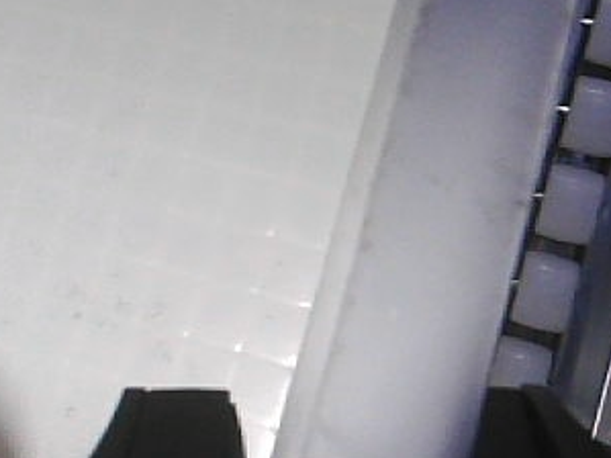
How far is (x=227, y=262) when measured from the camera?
0.333 m

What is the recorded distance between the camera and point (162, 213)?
339mm

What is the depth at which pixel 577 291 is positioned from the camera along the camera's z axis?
1.136ft

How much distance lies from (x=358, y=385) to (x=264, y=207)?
243 mm

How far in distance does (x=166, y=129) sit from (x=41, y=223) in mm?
54

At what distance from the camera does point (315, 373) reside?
3.56 inches

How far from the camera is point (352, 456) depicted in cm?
9.0

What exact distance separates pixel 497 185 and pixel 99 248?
0.265 metres

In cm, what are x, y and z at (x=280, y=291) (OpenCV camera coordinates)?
(-0.8, 2.0, 33.0)

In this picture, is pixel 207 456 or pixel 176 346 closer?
pixel 207 456

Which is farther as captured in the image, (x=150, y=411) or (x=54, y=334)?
(x=54, y=334)

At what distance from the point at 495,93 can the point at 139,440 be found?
0.049 metres

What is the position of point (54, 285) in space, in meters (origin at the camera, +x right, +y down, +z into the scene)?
(-0.085, 0.019, 0.344)

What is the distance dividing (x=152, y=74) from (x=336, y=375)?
0.871 feet

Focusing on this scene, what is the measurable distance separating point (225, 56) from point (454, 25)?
0.250 m

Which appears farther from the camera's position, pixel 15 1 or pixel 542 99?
pixel 15 1

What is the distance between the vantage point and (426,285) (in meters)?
0.092

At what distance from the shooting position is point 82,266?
343mm

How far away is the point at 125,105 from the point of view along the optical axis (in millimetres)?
343

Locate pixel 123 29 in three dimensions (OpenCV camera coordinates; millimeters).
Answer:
(-62, -68, 345)

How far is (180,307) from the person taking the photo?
13.21 inches
